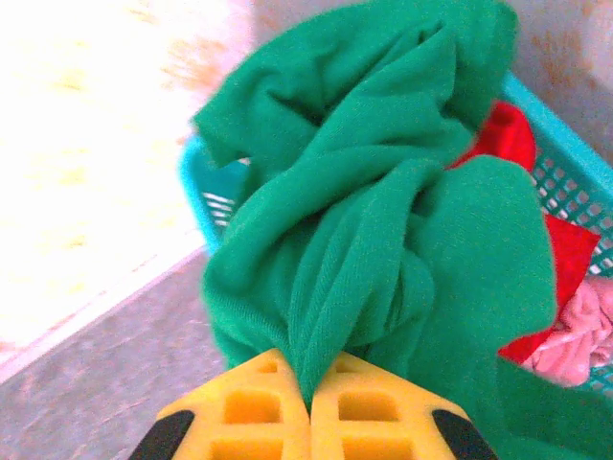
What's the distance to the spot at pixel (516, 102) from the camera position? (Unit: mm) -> Roughly 257 mm from the viewpoint.
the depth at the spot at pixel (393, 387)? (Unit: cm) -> About 7.0 cm from the camera.
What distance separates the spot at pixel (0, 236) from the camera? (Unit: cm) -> It's roughly 33.4 cm from the lens.
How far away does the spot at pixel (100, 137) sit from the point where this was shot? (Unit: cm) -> 30.2 cm or so.
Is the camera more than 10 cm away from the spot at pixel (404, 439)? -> no
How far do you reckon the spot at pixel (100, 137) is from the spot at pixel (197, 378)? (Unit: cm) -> roughly 25.2 cm
